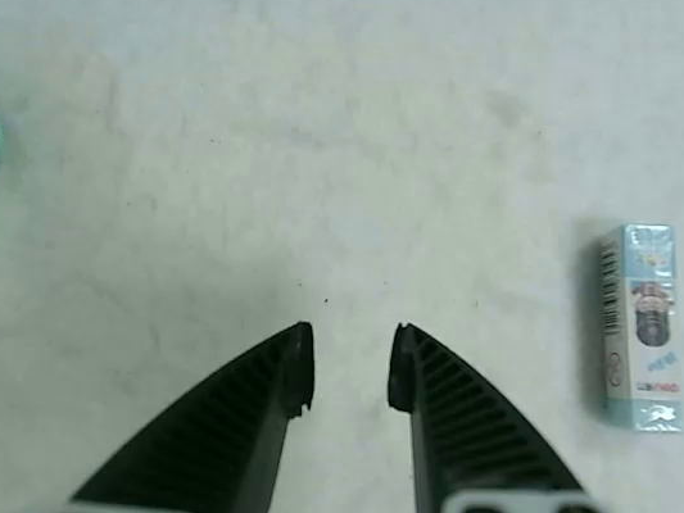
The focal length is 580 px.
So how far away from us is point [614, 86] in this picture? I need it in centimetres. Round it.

19 cm.

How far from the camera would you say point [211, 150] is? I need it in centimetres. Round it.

19 cm.

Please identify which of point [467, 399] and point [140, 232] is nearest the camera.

Point [467, 399].

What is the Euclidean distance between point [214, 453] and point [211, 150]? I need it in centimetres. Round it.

12 cm.

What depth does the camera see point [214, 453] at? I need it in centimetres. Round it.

9 cm.

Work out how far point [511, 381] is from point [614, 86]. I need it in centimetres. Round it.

11 cm.

